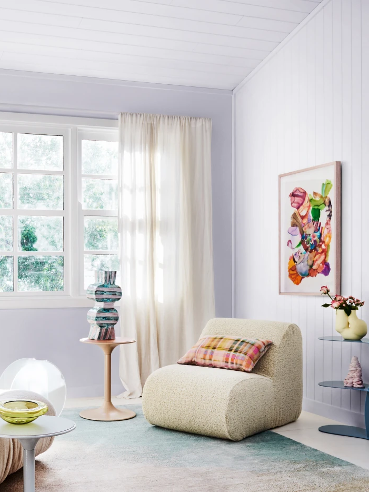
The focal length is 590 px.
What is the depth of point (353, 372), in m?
3.648
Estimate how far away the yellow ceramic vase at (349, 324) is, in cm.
360.9
